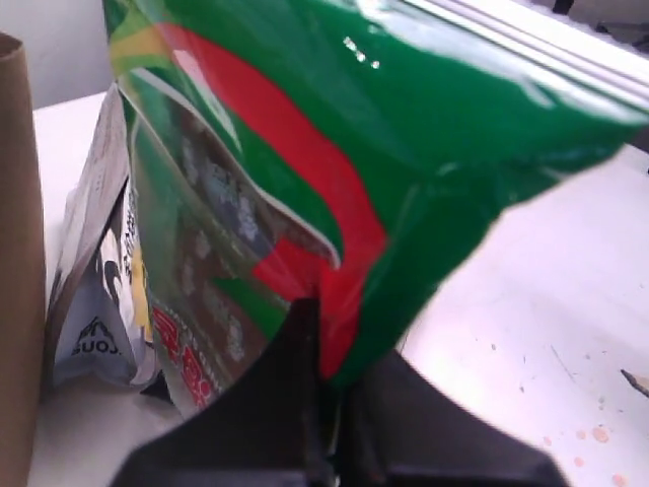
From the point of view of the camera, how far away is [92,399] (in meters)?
0.340

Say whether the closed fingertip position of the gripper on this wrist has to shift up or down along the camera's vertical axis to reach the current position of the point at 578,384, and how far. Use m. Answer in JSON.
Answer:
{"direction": "down", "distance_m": 0.089}

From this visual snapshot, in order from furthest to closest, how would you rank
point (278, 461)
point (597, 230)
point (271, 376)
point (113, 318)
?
point (597, 230), point (113, 318), point (271, 376), point (278, 461)

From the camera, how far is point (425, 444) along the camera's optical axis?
0.192ft

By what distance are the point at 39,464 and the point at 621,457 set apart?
37.3 cm

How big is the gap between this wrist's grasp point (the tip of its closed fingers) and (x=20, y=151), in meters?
0.140

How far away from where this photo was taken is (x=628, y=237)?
506mm

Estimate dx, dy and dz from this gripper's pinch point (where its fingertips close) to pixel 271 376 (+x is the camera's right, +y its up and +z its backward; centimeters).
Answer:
(-1.0, 0.7, 4.0)

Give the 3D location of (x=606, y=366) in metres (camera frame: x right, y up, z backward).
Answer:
(0.219, -0.112, -0.389)

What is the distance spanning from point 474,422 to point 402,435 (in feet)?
0.038

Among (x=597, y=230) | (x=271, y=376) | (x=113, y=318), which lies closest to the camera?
(x=271, y=376)

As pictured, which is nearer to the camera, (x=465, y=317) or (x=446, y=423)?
(x=446, y=423)

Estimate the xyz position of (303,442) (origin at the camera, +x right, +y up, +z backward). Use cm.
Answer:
(-0.2, -2.6, -5.8)

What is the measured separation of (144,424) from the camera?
33.2 cm

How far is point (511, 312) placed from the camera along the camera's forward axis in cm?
42.5

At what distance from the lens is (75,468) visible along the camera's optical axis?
0.308 m

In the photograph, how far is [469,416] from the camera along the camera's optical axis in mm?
68

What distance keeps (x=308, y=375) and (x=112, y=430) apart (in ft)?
0.992

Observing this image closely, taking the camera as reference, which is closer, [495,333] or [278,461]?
[278,461]

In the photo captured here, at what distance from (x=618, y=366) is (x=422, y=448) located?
40.6cm

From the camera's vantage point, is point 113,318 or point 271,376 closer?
point 271,376

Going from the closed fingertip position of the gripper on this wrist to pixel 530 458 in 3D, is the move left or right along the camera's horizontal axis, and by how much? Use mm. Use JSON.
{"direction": "right", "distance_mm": 21}

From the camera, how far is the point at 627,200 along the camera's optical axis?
552 mm

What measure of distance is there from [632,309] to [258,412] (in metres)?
0.461

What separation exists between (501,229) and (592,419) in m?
0.200

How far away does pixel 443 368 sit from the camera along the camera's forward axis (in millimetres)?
378

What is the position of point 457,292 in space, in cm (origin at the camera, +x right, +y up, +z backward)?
(11.8, -6.3, -43.8)
